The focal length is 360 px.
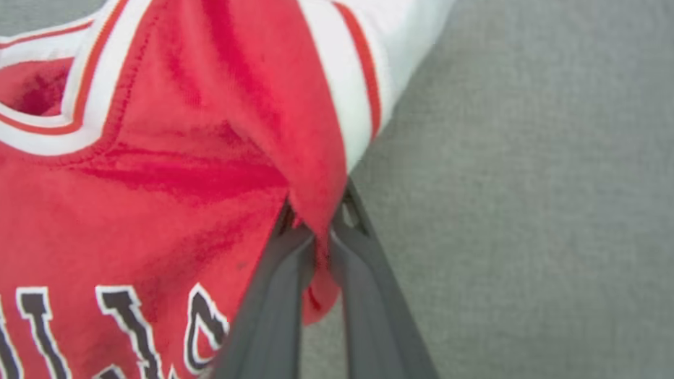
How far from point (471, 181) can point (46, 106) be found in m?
0.221

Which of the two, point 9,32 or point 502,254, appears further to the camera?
point 9,32

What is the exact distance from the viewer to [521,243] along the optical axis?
181mm

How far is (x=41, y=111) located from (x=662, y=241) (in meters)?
0.321

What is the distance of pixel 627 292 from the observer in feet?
0.581

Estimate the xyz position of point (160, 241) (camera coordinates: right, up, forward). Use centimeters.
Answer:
(-7.3, -2.2, 14.4)

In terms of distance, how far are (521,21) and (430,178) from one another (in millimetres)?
116

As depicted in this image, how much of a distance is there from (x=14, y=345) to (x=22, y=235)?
48 millimetres

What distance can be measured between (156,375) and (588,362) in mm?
198

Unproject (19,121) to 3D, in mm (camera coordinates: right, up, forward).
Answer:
(-146, 31, 149)

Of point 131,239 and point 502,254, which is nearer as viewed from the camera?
point 131,239

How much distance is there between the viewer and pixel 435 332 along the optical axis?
0.176m

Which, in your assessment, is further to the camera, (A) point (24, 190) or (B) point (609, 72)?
(B) point (609, 72)

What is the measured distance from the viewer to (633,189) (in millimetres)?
186

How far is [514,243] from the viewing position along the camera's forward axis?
181 millimetres

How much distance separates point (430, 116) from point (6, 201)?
0.216m

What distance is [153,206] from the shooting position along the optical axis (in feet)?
0.490

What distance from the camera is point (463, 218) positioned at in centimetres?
18.3

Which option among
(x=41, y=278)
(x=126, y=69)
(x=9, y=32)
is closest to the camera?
(x=126, y=69)

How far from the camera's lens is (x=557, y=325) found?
174mm

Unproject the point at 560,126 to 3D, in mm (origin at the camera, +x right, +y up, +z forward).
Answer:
(121, 34, 193)

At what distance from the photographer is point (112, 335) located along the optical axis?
14.9 cm

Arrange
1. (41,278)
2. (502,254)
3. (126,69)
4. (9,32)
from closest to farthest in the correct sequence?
(126,69) → (41,278) → (502,254) → (9,32)
